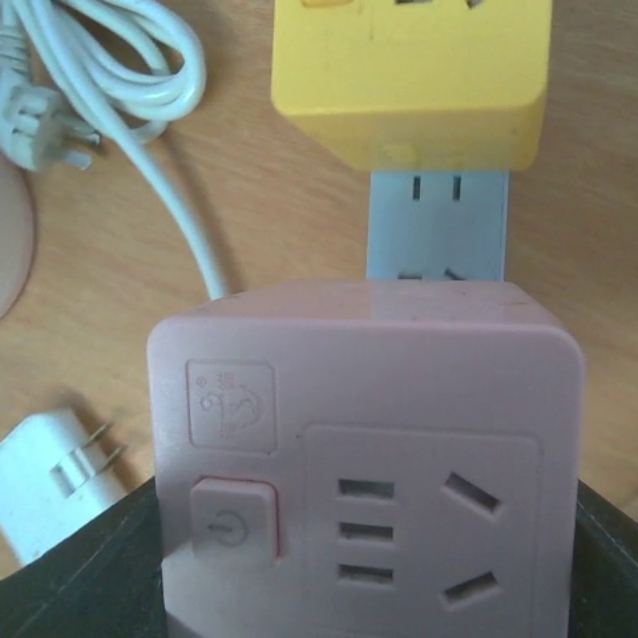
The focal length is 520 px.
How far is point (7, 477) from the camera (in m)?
0.23
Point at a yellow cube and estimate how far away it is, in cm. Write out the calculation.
Position in the image: (406, 85)
Edge pixels: (273, 85), (545, 85)
Apparent span = 545 - 273 = 272 px
True span ~ 5.7 cm
Distance = focal length * true span / apparent span = 520 * 5.7 / 272 = 10.9 cm
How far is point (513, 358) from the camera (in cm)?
6.6
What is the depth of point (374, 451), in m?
0.07
